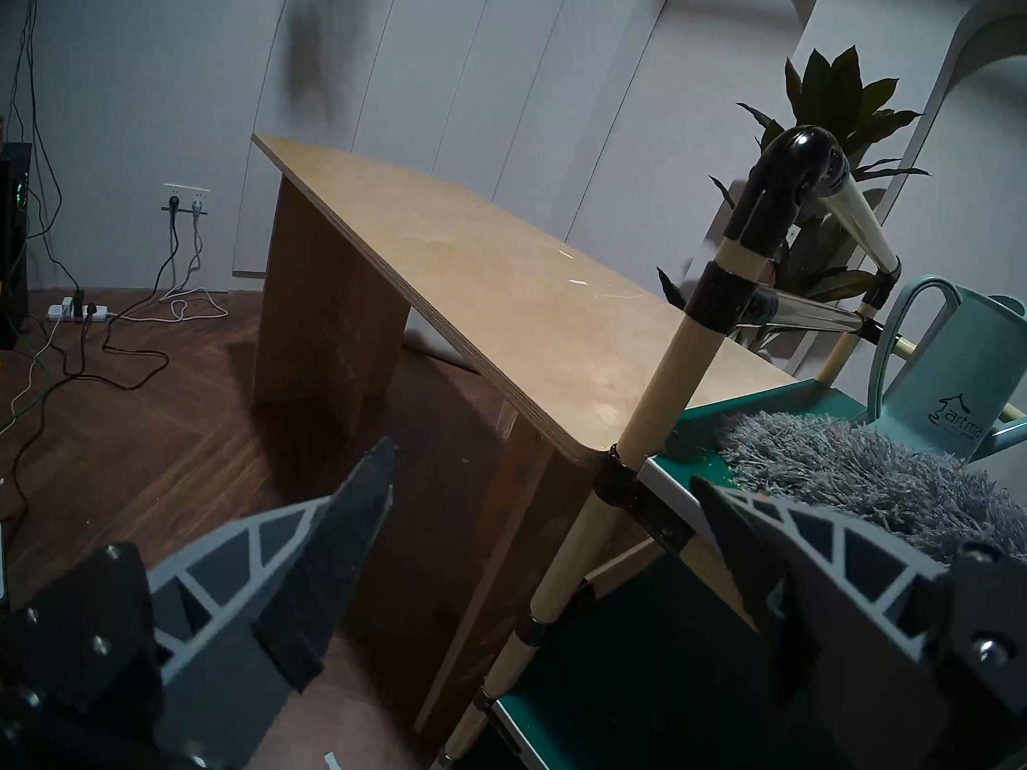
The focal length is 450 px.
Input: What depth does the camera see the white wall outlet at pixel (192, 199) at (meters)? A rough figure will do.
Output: 1.50
